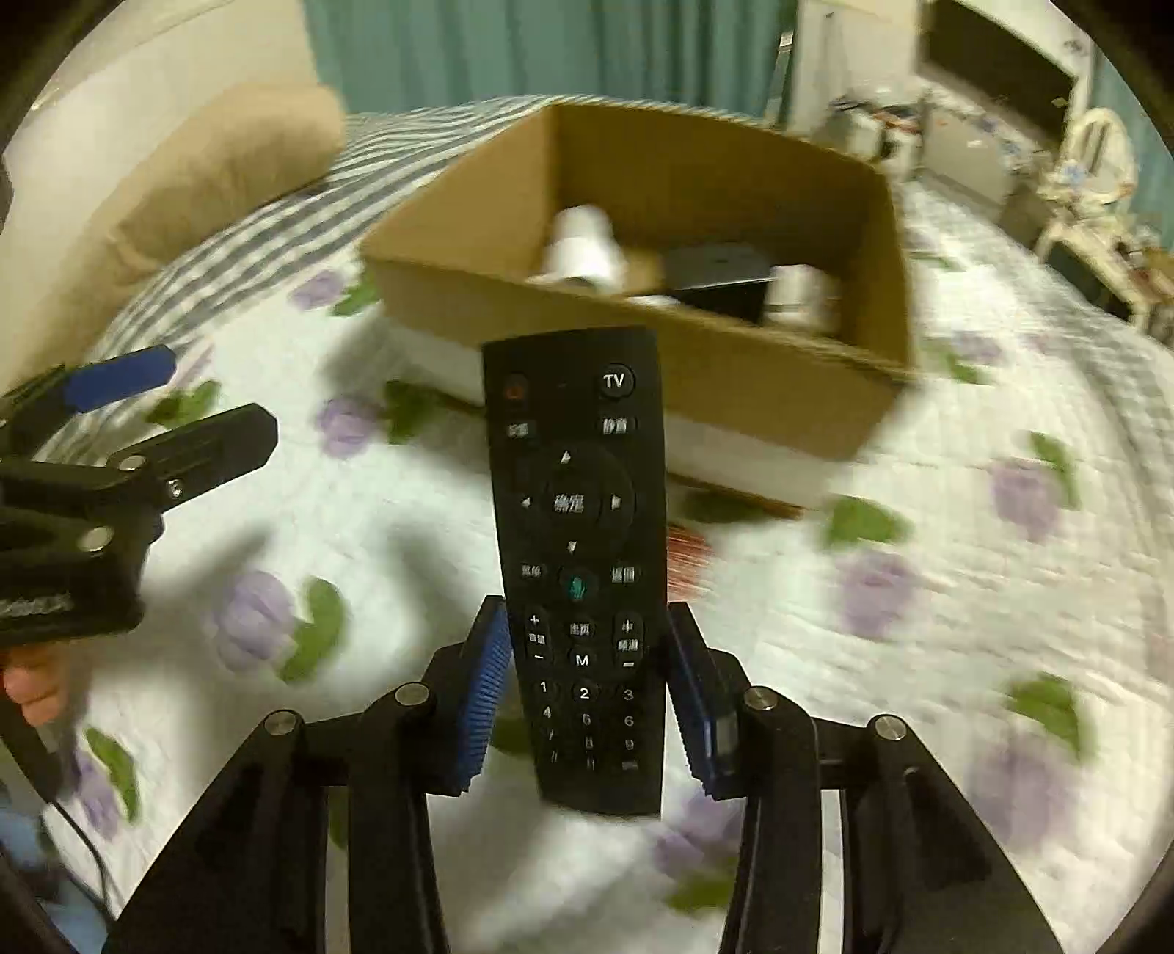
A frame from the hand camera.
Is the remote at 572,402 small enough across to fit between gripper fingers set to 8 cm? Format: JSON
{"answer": true}
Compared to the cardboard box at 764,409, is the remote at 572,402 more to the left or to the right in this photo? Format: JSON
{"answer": "left"}
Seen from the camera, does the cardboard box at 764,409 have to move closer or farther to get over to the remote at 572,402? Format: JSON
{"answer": "closer"}
